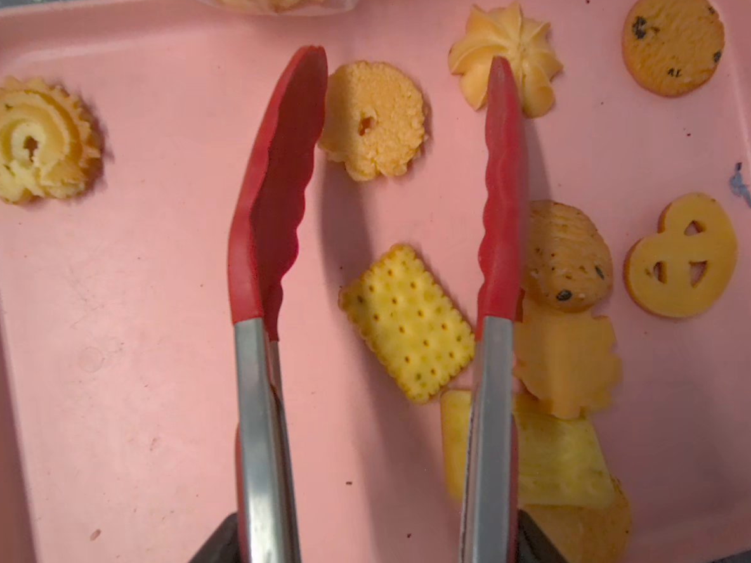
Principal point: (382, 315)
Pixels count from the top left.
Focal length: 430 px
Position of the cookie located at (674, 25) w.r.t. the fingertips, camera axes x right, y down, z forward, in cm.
(11.7, -15.4, 7.4)
